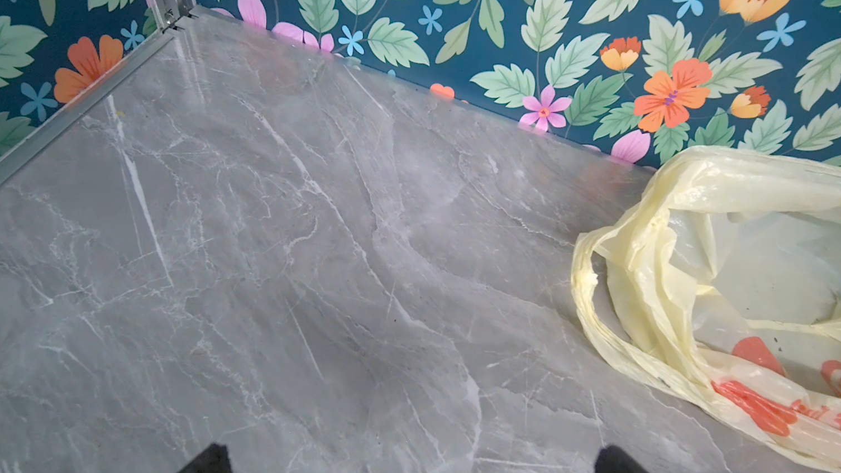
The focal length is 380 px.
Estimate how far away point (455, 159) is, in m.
0.402
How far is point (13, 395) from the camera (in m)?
0.216
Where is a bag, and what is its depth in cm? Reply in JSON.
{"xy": [792, 271], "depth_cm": 43.2}
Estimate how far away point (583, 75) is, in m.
0.436
